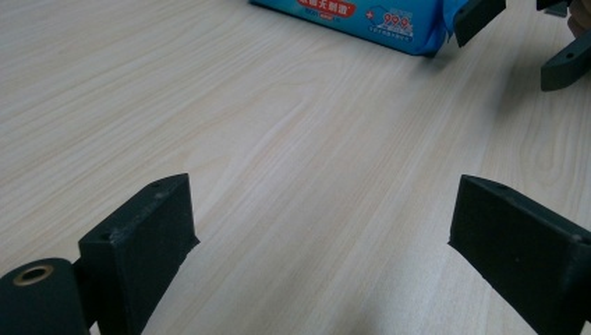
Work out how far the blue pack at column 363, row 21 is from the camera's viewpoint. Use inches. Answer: 10.3 inches.
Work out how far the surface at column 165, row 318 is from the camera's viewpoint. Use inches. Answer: 4.8 inches.
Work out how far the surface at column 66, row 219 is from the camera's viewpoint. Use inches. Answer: 5.9 inches.
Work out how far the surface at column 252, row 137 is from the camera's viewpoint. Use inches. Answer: 7.5 inches.
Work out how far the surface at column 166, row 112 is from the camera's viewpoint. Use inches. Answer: 8.0 inches.
